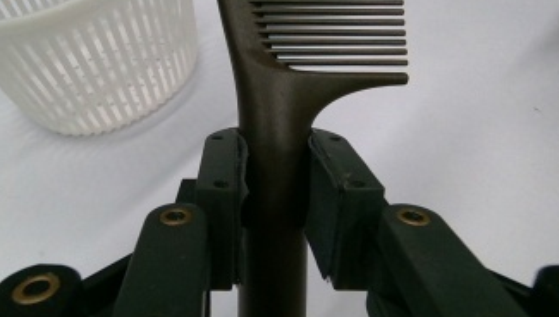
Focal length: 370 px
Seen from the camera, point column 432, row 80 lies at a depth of 266 millimetres.
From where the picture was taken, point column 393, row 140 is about 237 millimetres away.
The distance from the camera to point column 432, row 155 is 232 millimetres.
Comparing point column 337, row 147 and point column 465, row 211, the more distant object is point column 465, row 211.
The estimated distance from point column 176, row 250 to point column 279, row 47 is 63 millimetres.
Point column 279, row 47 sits 101 millimetres from the camera.
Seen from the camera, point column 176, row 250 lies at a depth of 62 millimetres.
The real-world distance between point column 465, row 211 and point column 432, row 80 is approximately 98 millimetres.
